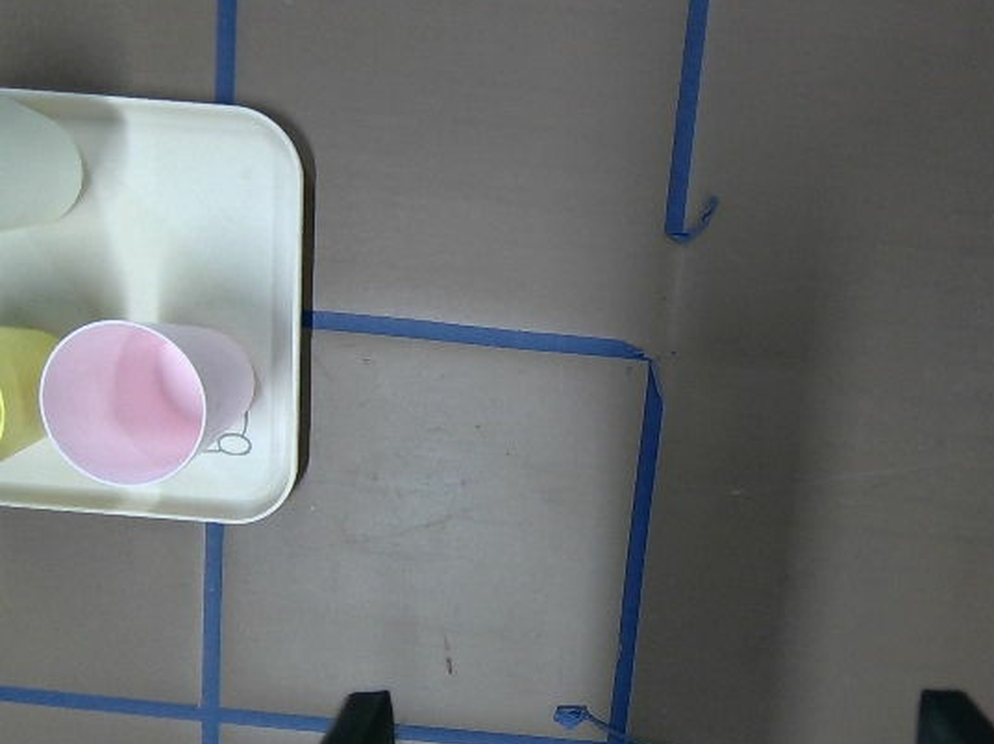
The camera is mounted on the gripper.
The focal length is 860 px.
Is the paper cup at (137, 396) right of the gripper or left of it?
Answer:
left
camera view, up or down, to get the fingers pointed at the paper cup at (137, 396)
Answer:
up
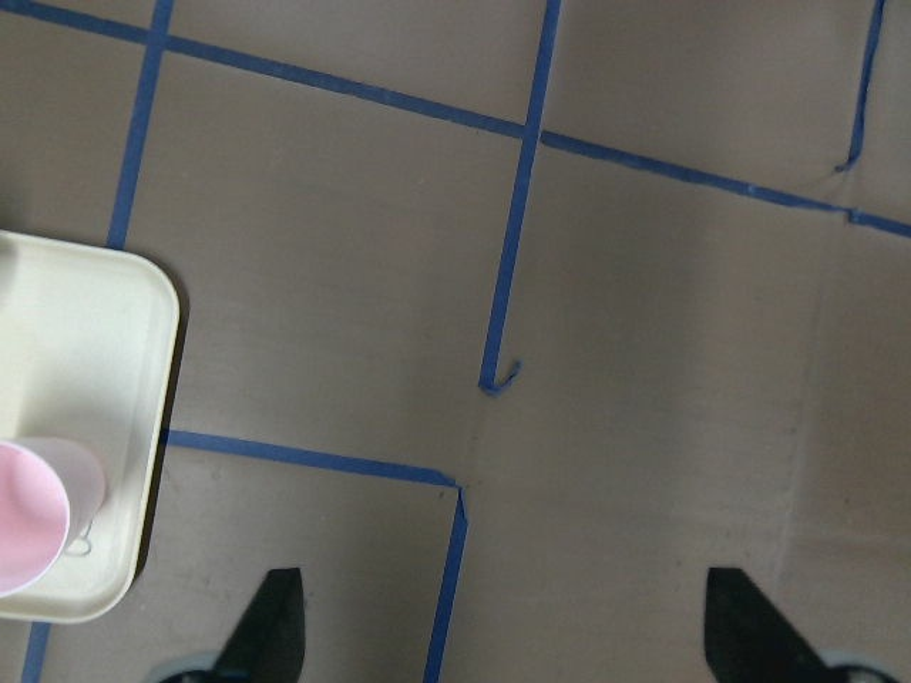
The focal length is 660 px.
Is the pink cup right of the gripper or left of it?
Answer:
left
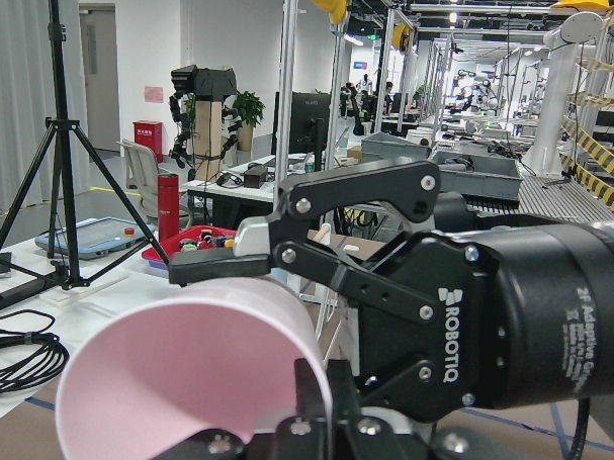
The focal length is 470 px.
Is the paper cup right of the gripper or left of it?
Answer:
left
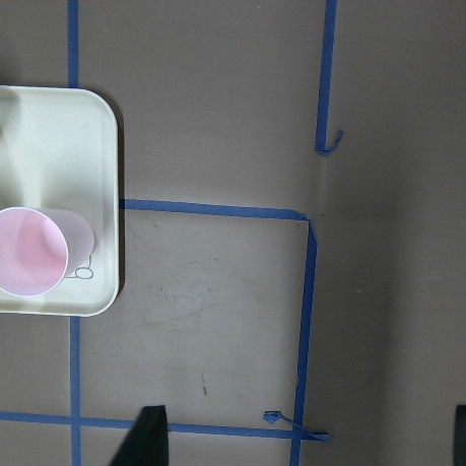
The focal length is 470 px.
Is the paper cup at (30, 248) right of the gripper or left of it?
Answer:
left
